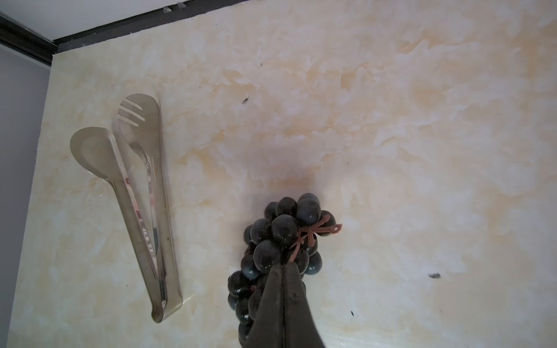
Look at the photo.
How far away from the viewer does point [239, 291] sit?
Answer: Point [239, 291] is at a depth of 15.2 cm.
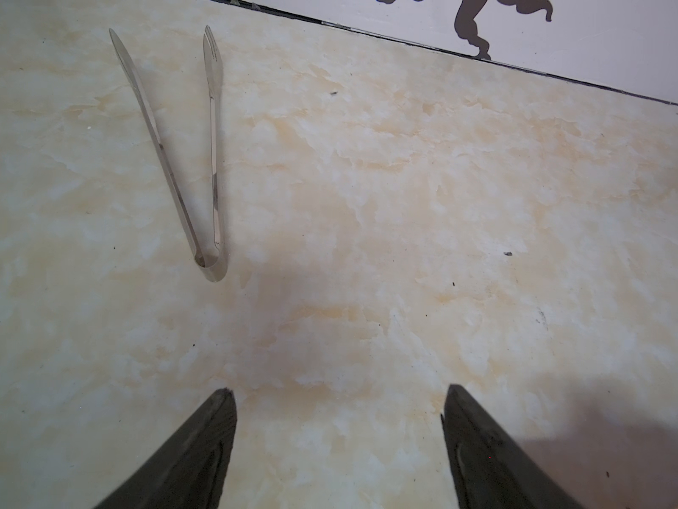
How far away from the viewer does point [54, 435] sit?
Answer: Point [54, 435] is at a depth of 16.0 cm.
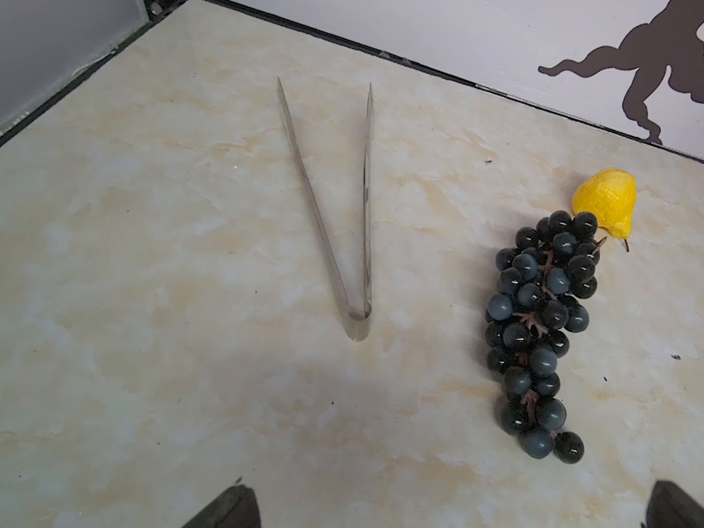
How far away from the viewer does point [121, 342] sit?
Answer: Point [121, 342] is at a depth of 27.7 cm.
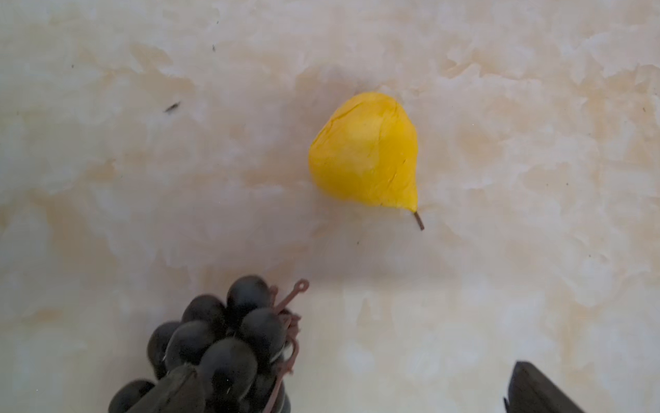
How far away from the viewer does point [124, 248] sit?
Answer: Point [124, 248] is at a depth of 19.3 cm.
